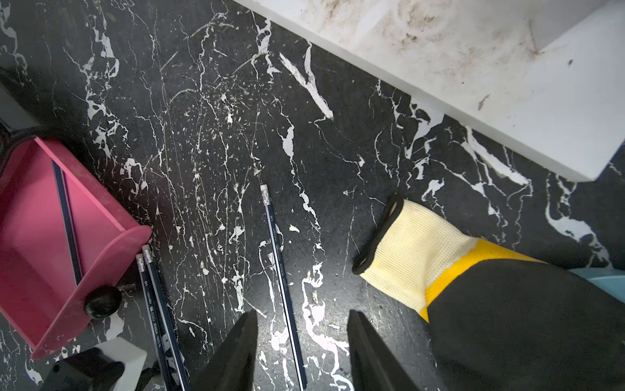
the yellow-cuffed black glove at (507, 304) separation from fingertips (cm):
15.9
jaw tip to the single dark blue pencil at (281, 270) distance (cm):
12.1
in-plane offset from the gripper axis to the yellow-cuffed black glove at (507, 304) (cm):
14.5 to the right / 4.5 down
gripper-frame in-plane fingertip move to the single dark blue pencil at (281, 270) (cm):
2.3 to the left / 6.6 down
